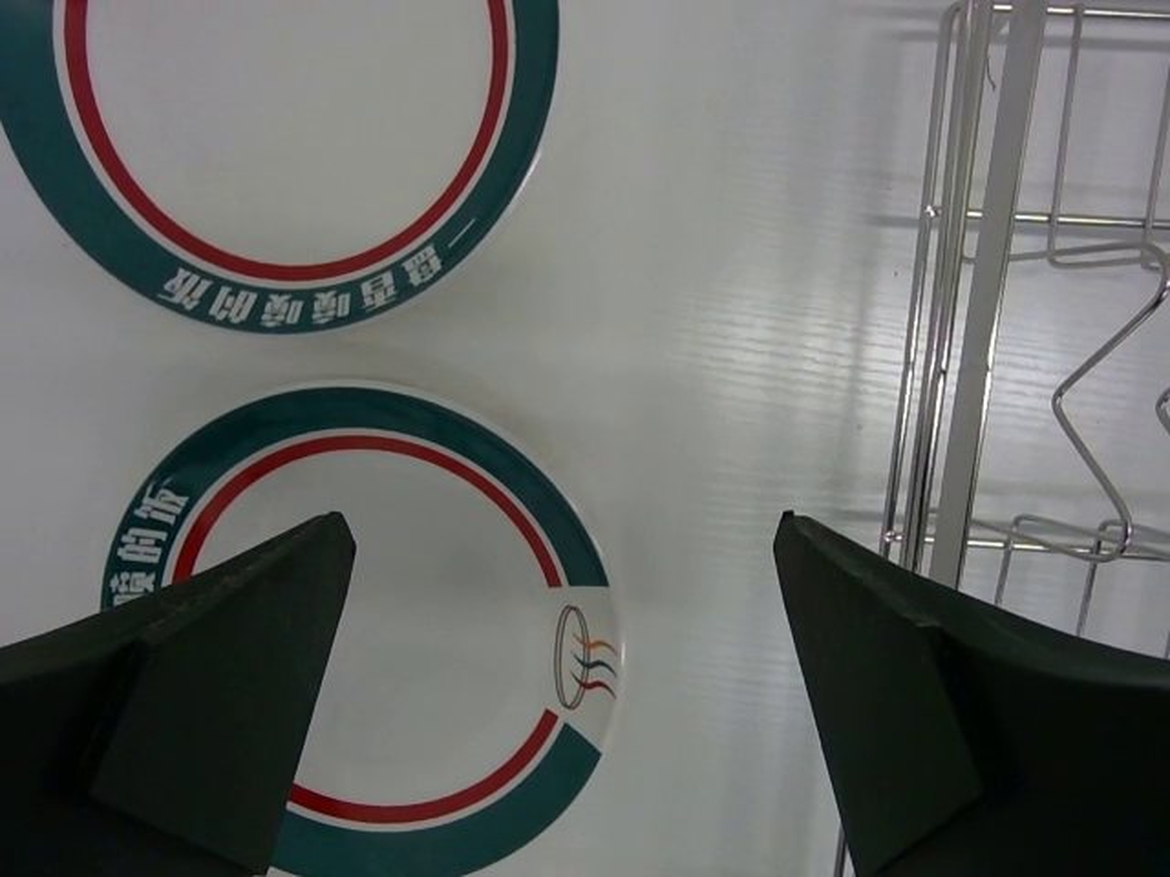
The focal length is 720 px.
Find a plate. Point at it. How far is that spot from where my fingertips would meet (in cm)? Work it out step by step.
Where the fingertips would meet: pixel (559, 528), depth ≈ 14.9 cm
Plate: pixel (468, 693), depth ≈ 28.2 cm
Forward = object depth − fingertip depth = 28.2 − 14.9 = 13.3 cm
Right of the fingertips ≈ -4.2 cm
Down from the fingertips ≈ 8.2 cm
Total distance = √(forward² + right² + down²) = √(13.3² + (-4.2)² + 8.2²) = 16.2 cm
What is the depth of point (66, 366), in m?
0.276
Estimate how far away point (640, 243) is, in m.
0.260
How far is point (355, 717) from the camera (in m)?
0.285
